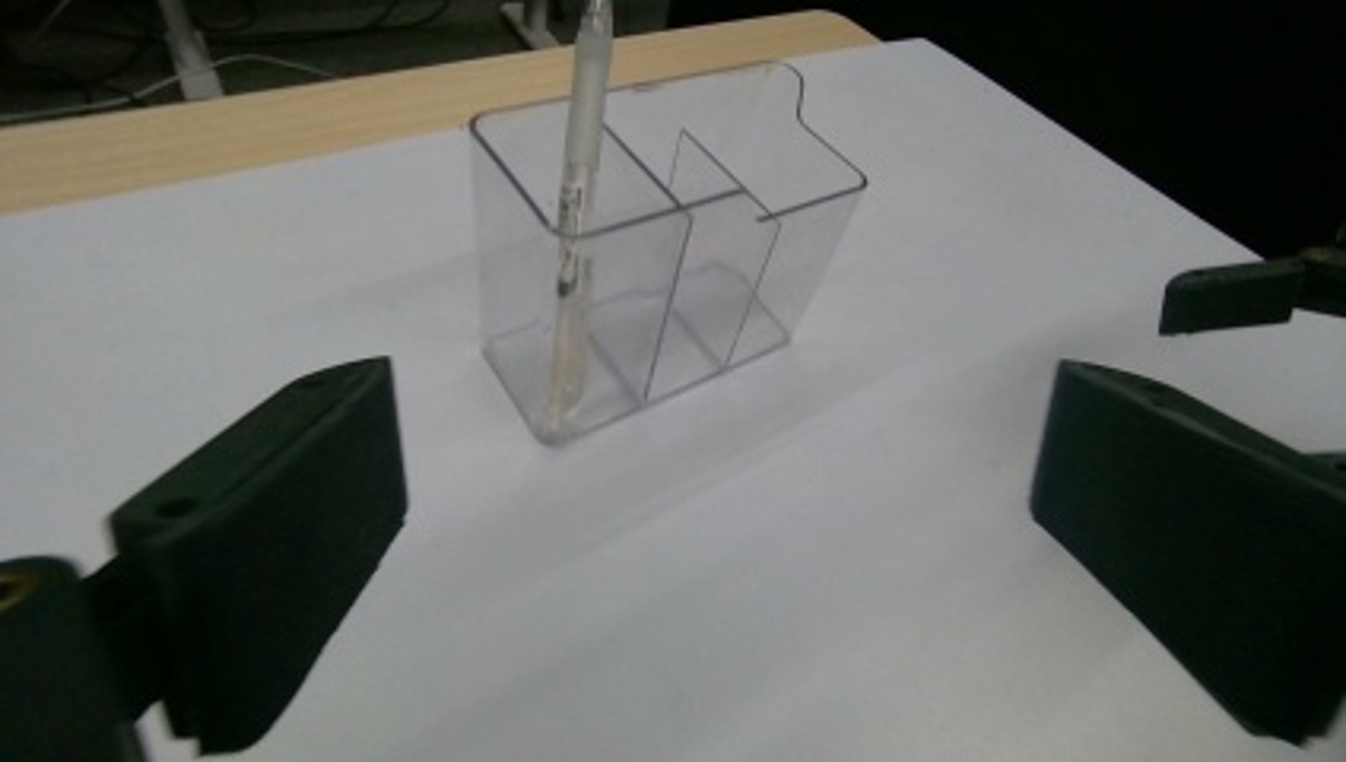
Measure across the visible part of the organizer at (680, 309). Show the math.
True size ≈ 11.2 cm
Edges: (643, 88), (694, 382)
Size in the image = √((694 - 643)² + (382 - 88)²) = 298 px
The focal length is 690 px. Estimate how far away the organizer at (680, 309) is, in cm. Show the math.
Distance from the camera = focal length · true size / size in the image = 690 · 11.2 / 298 = 25.9 cm
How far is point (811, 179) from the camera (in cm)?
26.8
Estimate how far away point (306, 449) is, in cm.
7.2
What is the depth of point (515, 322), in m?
0.235
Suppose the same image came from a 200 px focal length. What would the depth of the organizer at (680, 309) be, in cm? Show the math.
Distance from the camera = focal length · true size / size in the image = 200 · 11.2 / 298 = 7.5 cm
